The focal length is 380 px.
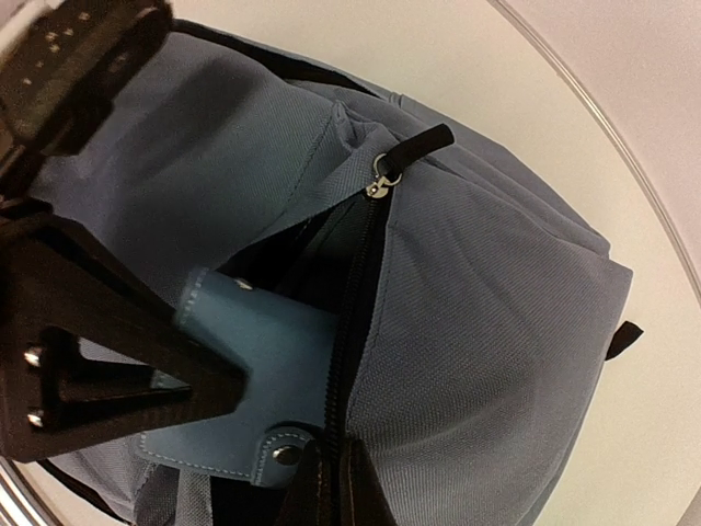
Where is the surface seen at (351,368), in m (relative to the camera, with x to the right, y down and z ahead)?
(0.003, 0.031, 0.110)

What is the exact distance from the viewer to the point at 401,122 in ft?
0.593

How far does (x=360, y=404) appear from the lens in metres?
0.111

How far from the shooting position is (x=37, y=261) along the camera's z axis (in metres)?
0.067

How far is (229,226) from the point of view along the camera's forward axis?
6.65 inches

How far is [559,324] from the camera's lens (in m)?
0.139

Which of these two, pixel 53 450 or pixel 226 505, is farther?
pixel 226 505

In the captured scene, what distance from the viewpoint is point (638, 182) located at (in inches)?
14.65

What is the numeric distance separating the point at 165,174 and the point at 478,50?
1.124 ft

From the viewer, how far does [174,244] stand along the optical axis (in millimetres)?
171

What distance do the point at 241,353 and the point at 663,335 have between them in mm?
483

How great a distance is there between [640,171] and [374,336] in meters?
0.479

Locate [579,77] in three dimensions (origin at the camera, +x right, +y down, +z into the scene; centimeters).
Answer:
(30.5, -24.0, 37.9)

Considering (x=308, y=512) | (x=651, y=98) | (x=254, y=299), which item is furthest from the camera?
(x=651, y=98)

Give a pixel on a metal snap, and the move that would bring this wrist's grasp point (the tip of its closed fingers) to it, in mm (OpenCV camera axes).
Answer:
[286, 455], offset (-21, 12, 19)

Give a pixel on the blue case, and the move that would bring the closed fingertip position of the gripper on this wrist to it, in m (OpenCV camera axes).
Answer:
[268, 351], offset (-0.025, -0.025, 0.018)

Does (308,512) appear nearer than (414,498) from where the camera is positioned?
Yes

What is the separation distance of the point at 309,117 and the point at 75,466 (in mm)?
239

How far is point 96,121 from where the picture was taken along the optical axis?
9.2cm
